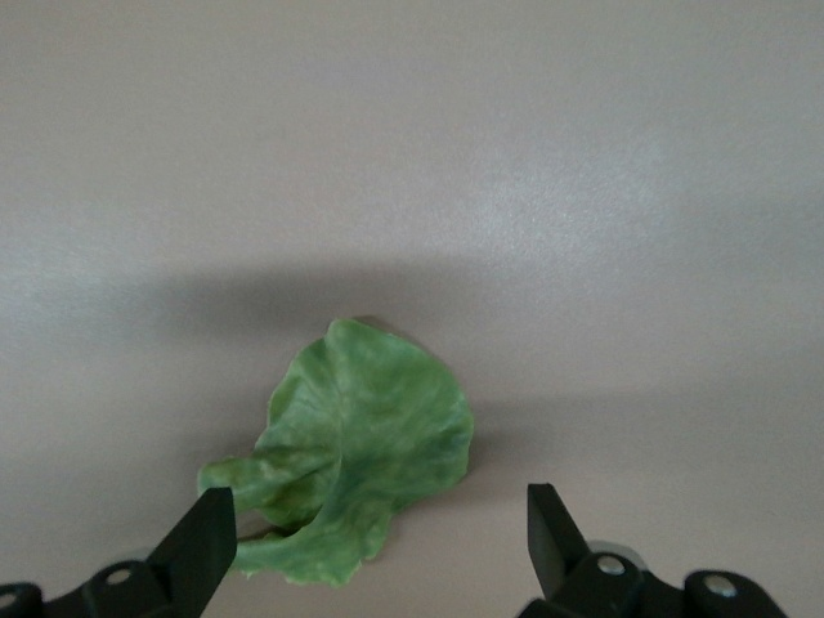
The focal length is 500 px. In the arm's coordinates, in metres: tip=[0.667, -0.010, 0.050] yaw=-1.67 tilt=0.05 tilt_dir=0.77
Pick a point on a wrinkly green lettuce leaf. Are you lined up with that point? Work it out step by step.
Wrinkly green lettuce leaf: pixel (367, 434)
Where the gripper would land: (392, 443)
Offset right in the picture ≈ -0.009 m
Offset up in the picture ≈ 0.004 m
Picture right, in the arm's axes = (cos(yaw), sin(yaw)) = (cos(-1.67), sin(-1.67)) = (-0.099, -0.995)
Picture up, in the arm's axes = (-sin(yaw), cos(yaw)) = (0.995, -0.099)
Move = offset right × picture right + offset up × picture up = -0.009 × (-0.099, -0.995) + 0.004 × (0.995, -0.099) = (0.005, 0.009) m
Target = tip + move = (0.667, -0.010) + (0.005, 0.009) = (0.672, -0.001) m
Distance to move = √(0.005² + 0.009²) = 0.010 m
Lined up (within 0.02 m)? 0.010 < 0.02, so yes
